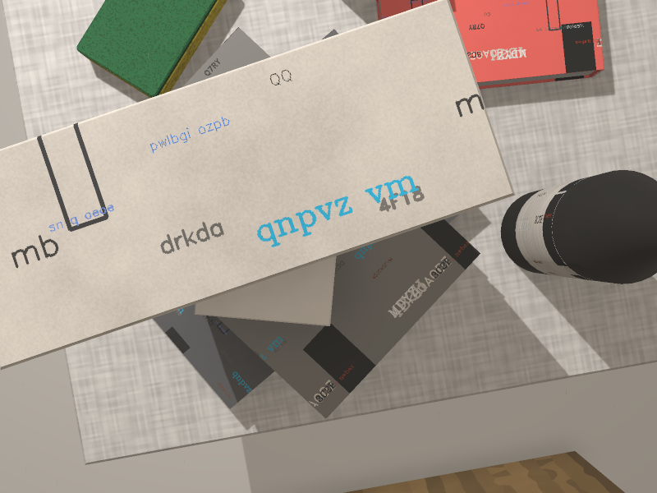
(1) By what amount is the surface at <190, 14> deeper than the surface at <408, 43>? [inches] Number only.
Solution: 11.0
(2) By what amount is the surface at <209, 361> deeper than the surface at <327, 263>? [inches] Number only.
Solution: 2.6
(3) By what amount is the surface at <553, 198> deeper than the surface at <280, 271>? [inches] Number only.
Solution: 8.1
